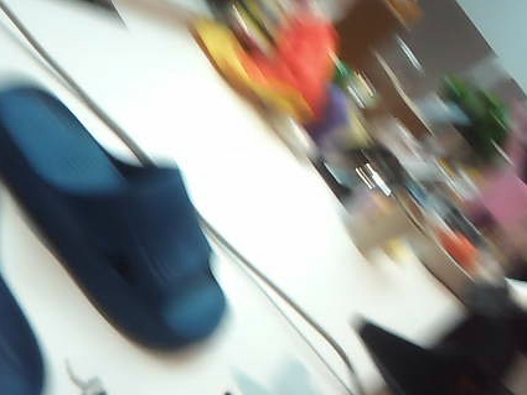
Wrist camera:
[request] Estimate the slipper near (117,221)'s real width, not how big it looks in the image. In inches, please. Format: JSON
[reply] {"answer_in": 4.3}
[request] Give me a length estimate for the slipper near (117,221). In inches, please. Format: JSON
[reply] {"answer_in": 9.8}
[request] From this vantage point, how far off is the slipper near (117,221)? In inches, please. Format: JSON
[reply] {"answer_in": 15.8}
